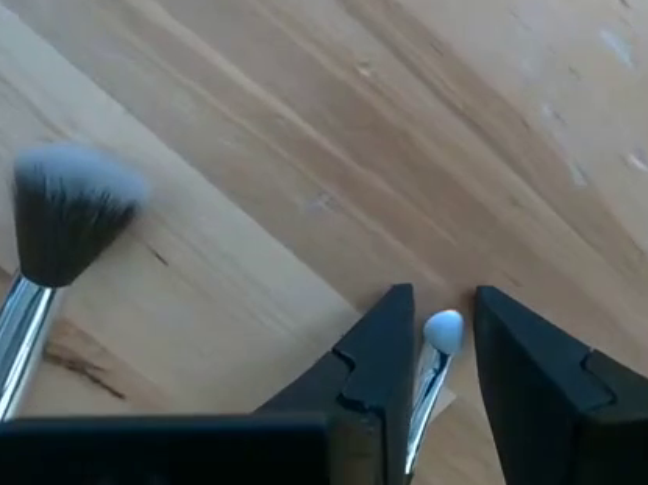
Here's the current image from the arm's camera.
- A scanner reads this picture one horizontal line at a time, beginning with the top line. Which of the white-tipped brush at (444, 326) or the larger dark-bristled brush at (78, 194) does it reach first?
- The larger dark-bristled brush
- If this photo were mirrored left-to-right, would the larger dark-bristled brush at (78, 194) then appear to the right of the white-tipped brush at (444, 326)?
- Yes
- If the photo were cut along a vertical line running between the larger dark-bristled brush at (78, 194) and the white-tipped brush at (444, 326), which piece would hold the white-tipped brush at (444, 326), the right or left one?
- Right
